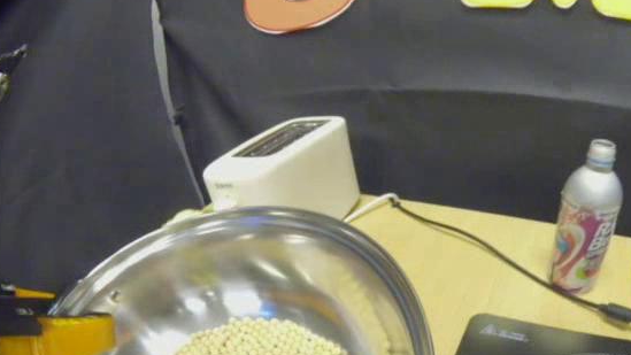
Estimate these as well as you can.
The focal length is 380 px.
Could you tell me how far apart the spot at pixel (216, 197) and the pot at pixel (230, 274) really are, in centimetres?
26.0 centimetres
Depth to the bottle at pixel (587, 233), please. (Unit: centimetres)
It's 30.2 centimetres away.
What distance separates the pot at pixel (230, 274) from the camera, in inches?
I'd estimate 10.4 inches.
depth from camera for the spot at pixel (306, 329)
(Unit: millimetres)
Maybe 227 millimetres.
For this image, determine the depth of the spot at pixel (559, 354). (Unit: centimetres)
The spot at pixel (559, 354) sits about 22.2 centimetres away.
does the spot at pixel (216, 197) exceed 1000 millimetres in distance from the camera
nope
